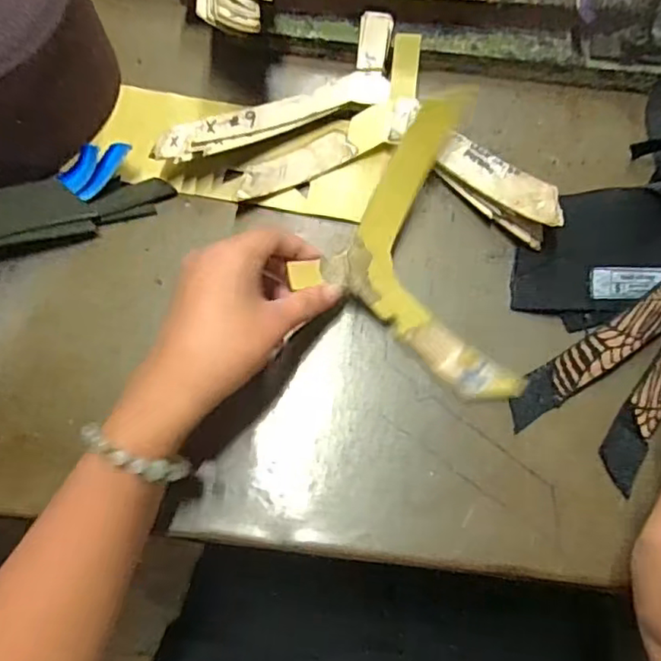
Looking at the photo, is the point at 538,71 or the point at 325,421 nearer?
the point at 325,421

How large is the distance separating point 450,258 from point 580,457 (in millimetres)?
150

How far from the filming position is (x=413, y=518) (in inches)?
13.75

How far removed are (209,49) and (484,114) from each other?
20.4cm

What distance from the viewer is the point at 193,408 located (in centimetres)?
30.2

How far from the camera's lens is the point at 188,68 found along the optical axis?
450 mm

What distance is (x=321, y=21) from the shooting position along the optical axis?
43.5 centimetres

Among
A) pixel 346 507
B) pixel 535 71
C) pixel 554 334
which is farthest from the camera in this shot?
pixel 535 71

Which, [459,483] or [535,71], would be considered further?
[535,71]

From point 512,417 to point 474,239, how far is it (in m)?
0.12

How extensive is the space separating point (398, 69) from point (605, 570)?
340 millimetres

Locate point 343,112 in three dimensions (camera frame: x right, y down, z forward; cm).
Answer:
(0.9, -14.9, 42.4)

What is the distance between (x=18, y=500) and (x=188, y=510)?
100 mm

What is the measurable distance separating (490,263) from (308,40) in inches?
8.09

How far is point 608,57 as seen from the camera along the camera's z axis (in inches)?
17.05

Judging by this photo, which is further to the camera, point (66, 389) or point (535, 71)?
point (535, 71)

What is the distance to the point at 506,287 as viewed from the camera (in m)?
0.40

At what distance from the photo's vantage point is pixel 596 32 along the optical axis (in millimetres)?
433

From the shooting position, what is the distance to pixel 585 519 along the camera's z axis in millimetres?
345

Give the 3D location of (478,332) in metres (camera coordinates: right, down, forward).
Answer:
(0.095, 0.002, 0.385)

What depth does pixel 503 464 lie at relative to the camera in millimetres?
361

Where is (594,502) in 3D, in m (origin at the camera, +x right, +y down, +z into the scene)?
(0.156, 0.102, 0.348)

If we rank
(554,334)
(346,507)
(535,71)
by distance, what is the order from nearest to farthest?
(346,507), (554,334), (535,71)
